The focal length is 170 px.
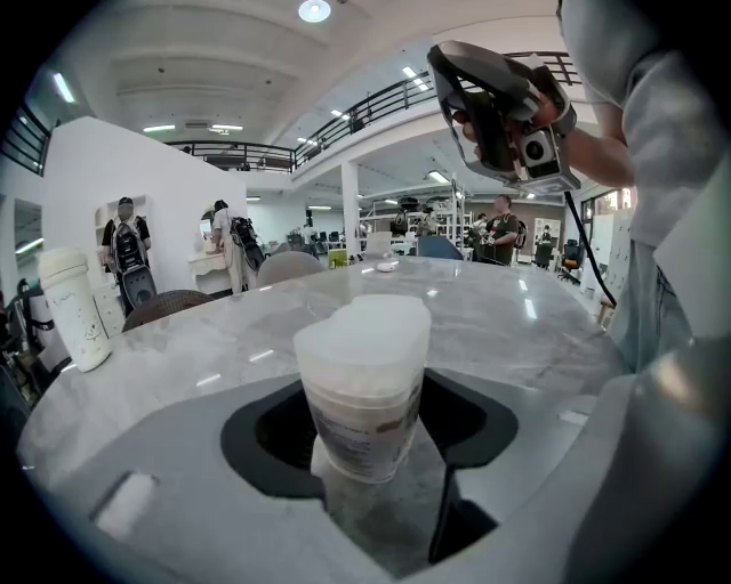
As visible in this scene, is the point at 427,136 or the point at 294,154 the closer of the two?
the point at 427,136

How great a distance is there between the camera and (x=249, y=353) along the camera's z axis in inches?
7.10

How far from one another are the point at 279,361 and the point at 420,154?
14.090ft

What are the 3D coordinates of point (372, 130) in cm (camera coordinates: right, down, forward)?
(7.5, -269.7, 237.9)

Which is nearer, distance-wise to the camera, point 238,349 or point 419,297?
point 238,349

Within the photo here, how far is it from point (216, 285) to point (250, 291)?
3025 mm

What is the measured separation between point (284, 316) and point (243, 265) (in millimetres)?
2753

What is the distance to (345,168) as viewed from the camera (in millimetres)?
3096

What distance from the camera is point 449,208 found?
2.274m

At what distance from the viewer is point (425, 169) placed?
3854 mm

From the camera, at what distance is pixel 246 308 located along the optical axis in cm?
29.8

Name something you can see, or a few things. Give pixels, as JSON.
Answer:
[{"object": "frosted white plastic lid", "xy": [366, 331]}]

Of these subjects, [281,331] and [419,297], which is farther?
[419,297]

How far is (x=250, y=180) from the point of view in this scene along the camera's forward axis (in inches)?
138.64

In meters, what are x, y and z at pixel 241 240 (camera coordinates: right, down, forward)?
(-1.837, -0.670, 2.126)

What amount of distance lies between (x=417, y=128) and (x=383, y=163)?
1.767 metres

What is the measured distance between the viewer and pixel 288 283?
456 millimetres

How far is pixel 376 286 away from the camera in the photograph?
0.396m
